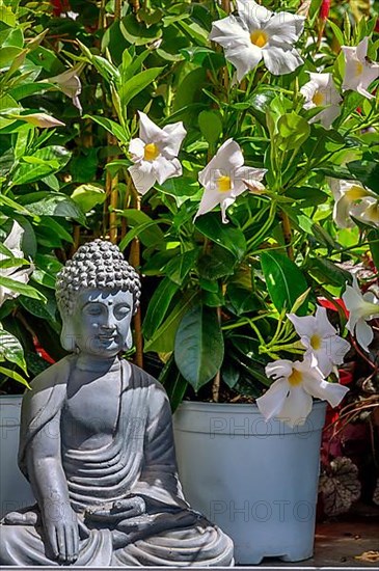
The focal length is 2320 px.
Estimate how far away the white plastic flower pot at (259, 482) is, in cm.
218.9
